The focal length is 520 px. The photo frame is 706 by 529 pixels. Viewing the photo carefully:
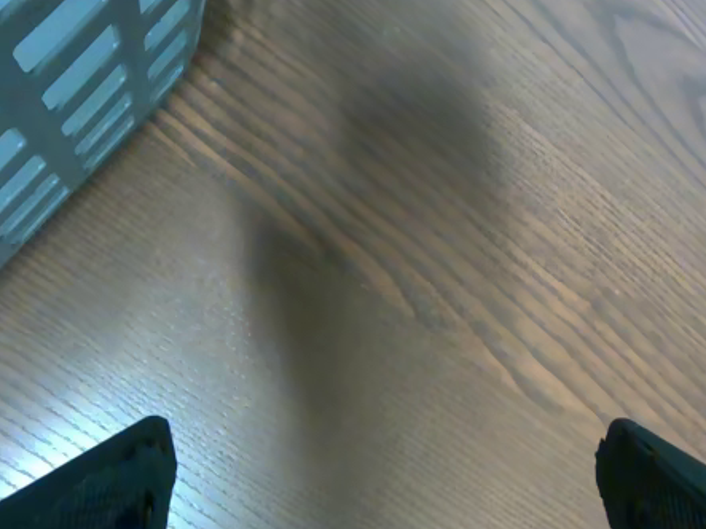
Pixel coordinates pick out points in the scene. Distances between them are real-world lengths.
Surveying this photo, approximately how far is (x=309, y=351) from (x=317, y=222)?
0.067 m

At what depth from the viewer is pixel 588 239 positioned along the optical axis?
1.028 feet

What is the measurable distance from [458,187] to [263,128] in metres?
0.113

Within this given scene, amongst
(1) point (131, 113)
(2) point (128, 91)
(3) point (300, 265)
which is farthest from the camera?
(3) point (300, 265)

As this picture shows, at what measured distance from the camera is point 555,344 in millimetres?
297

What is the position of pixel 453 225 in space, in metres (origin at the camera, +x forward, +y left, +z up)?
(0.292, -0.057, 0.022)

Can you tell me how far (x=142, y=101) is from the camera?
19.8cm

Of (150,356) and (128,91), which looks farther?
(150,356)

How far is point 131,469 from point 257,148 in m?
0.208

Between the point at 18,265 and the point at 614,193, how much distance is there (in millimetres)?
332

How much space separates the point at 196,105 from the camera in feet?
0.873

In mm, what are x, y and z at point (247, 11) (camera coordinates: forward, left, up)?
(280, 56, 136)

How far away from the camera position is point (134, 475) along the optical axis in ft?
0.279

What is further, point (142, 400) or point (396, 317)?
point (396, 317)

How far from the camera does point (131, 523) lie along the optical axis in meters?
0.086

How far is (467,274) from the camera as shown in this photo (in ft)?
0.949

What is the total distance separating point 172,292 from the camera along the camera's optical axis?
250 mm

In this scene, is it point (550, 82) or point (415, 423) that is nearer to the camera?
point (415, 423)

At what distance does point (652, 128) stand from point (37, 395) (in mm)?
388

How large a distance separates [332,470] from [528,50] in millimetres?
276

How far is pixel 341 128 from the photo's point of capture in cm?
28.4

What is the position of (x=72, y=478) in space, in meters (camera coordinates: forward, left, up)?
(0.072, 0.038, -0.029)

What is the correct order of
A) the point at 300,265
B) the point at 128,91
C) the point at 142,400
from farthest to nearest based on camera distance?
the point at 300,265
the point at 142,400
the point at 128,91
